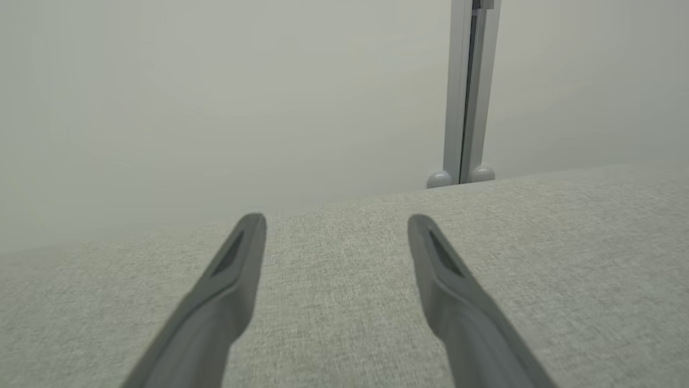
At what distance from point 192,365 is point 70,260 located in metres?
0.23

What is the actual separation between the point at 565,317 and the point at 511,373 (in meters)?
0.11

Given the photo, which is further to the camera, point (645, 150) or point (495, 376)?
point (645, 150)

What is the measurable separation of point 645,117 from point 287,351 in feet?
2.31

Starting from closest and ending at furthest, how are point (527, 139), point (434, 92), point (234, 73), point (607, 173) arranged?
1. point (607, 173)
2. point (234, 73)
3. point (434, 92)
4. point (527, 139)

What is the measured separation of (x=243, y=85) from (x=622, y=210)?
16.90 inches

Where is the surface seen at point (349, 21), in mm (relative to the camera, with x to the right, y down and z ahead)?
(6, -217, 469)

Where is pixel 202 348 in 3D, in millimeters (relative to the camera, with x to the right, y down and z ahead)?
(-25, 28, 65)

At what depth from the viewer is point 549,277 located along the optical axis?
0.17 m

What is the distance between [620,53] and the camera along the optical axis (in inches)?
21.03

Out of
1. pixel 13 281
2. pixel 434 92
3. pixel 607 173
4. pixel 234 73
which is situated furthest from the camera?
pixel 434 92

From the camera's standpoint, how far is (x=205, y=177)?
1.757ft

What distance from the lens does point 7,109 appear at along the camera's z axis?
0.46m

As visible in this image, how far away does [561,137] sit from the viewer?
1.919ft

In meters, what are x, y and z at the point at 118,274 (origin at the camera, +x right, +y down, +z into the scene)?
(-0.130, 0.046, 0.212)

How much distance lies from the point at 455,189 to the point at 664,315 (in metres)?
0.15

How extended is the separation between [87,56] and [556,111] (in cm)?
65.0

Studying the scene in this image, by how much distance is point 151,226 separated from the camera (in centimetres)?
55.4

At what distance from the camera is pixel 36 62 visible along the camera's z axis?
1.452 feet

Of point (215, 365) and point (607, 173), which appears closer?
point (215, 365)

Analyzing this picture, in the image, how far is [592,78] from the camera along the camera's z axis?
54.7cm

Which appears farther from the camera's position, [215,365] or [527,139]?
[527,139]

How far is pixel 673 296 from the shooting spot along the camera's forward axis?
0.493 ft
